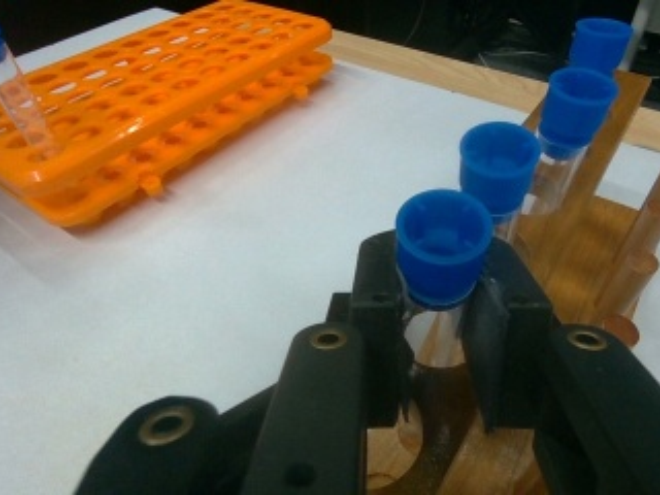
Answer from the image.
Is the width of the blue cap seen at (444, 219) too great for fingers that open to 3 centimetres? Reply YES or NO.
NO
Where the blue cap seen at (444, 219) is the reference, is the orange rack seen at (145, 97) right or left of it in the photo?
left
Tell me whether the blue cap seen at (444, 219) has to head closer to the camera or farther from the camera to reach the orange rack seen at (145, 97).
farther
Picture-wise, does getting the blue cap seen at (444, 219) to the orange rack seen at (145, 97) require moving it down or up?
up
